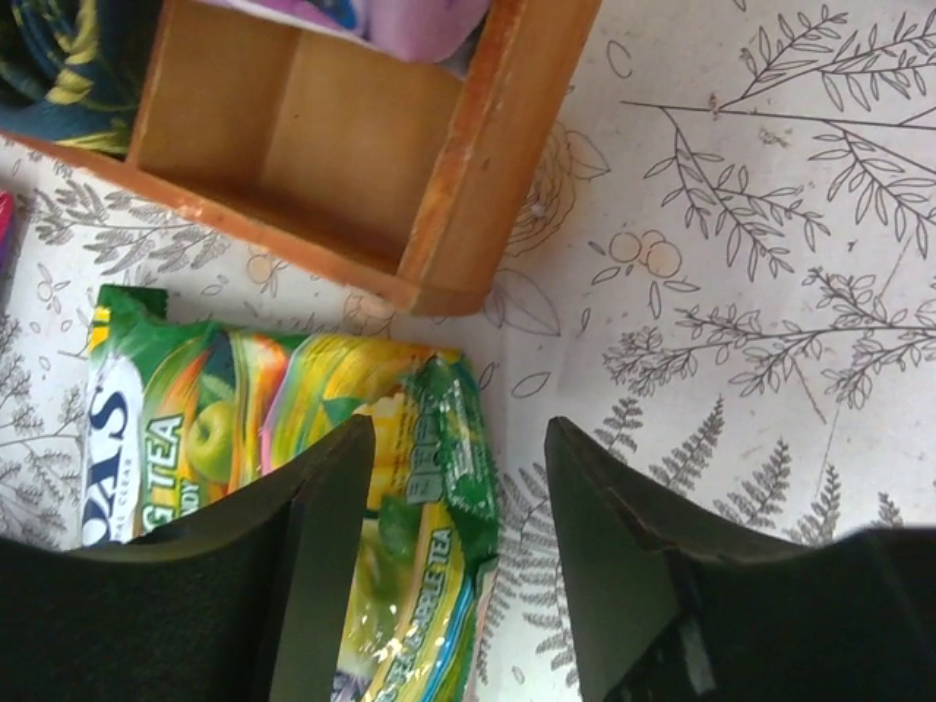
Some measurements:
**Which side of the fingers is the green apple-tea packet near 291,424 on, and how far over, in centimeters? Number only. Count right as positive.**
-4.8

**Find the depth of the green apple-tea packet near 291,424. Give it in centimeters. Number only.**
16.2

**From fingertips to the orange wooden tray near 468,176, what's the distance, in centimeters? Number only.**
6.4

